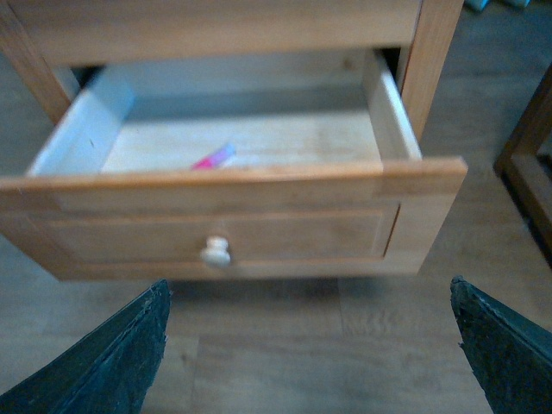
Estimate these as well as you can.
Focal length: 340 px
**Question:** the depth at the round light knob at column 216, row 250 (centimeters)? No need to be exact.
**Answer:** Roughly 30 centimeters from the viewpoint.

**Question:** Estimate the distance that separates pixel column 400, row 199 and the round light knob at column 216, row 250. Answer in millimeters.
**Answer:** ~159 millimeters

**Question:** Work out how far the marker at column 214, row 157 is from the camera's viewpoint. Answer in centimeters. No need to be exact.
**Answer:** Close to 40 centimeters.

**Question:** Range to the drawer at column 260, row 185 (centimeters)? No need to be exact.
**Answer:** Approximately 25 centimeters.

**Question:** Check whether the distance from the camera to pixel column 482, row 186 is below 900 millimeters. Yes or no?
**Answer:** Yes

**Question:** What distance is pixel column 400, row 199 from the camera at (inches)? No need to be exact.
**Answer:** That's 10 inches.

